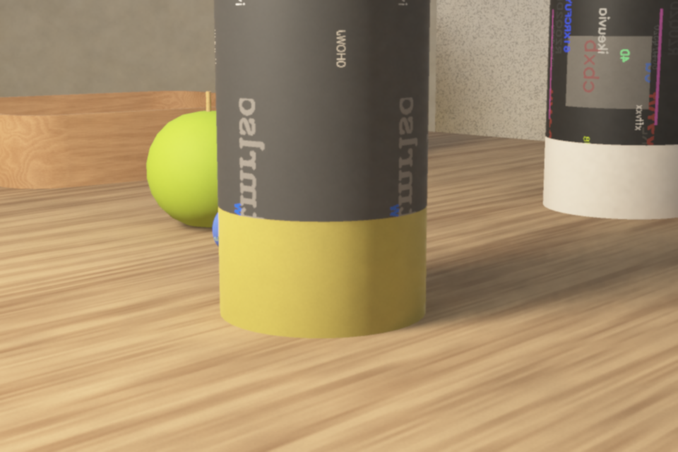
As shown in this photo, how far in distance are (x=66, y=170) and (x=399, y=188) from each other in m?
0.39

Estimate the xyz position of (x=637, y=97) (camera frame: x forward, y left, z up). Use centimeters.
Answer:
(59.4, -15.8, 6.8)

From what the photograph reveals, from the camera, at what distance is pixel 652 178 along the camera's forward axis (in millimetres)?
602

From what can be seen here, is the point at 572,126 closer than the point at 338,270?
No

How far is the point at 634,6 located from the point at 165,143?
0.25 metres

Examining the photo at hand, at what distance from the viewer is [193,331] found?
0.39 m

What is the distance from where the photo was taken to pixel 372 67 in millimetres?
366

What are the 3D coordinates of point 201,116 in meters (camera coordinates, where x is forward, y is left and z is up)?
(0.565, 0.069, 0.055)

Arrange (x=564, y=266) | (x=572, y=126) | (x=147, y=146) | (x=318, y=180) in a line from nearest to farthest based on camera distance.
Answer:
(x=318, y=180) < (x=564, y=266) < (x=572, y=126) < (x=147, y=146)

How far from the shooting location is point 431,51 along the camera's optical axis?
3407 mm

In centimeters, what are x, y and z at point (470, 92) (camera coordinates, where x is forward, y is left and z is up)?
(132.3, -15.5, 15.7)

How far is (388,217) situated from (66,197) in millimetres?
354

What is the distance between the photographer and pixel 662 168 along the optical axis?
60.2 centimetres

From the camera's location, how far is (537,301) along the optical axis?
42.9 cm

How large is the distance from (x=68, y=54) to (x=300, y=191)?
3.13 meters

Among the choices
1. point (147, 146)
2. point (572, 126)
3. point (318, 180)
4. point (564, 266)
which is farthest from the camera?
point (147, 146)

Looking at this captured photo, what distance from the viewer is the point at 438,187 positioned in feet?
2.37

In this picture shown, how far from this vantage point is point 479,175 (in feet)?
2.55

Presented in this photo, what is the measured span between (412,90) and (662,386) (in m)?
0.13

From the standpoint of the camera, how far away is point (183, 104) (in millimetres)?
958

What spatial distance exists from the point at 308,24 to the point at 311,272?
8.2 centimetres

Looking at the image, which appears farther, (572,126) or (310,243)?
(572,126)
